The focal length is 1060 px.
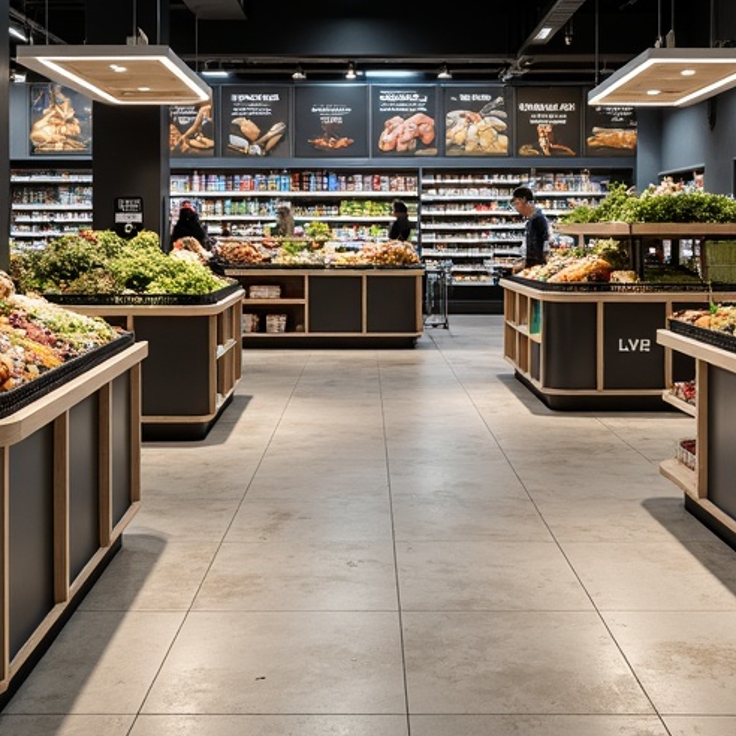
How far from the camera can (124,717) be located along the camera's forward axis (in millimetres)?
3391

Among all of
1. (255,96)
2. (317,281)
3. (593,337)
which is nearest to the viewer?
(593,337)

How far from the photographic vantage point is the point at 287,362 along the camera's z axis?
39.6 ft

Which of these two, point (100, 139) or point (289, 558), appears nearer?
point (289, 558)

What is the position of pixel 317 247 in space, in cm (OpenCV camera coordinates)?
(-67, -163, 1413)

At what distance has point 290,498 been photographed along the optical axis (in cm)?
598

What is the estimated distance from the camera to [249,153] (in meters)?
16.6

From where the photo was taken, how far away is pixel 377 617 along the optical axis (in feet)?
13.8

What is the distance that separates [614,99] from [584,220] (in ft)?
3.82

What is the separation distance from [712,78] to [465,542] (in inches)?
199

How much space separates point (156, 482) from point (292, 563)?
71.3 inches

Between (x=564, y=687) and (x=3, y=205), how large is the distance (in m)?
3.49

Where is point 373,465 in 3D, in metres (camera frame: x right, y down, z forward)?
(0.03, 0.59, 6.75)

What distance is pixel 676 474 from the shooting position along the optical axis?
5.77m

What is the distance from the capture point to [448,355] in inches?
499

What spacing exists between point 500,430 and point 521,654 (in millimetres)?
4162

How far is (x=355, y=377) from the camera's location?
35.3 ft

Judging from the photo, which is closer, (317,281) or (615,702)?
(615,702)

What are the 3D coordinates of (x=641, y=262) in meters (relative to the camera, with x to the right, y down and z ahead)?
(2.33, -0.91, 8.98)

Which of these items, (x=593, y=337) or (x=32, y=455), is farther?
(x=593, y=337)

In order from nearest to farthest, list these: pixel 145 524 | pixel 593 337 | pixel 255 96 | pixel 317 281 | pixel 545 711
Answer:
pixel 545 711
pixel 145 524
pixel 593 337
pixel 317 281
pixel 255 96

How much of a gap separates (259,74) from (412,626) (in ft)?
46.1

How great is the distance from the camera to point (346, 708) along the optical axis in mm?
3422
